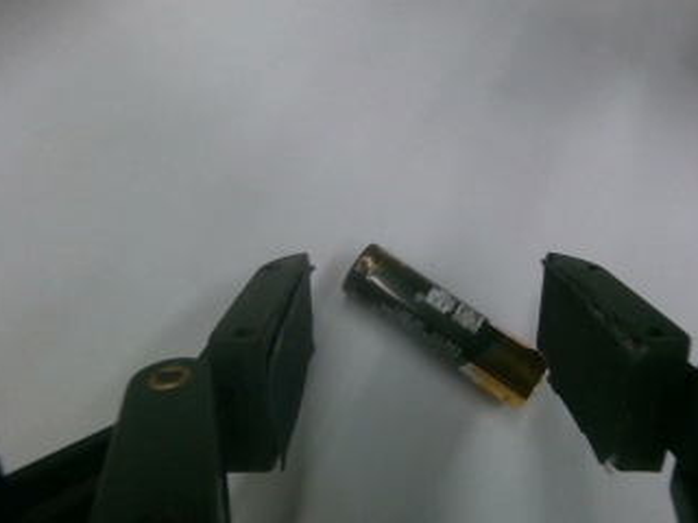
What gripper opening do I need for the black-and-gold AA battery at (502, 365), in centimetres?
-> 1.3 cm
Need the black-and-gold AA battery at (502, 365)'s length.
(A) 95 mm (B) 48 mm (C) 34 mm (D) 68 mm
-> (B)
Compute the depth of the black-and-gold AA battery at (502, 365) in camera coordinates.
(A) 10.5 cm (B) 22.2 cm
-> (A)
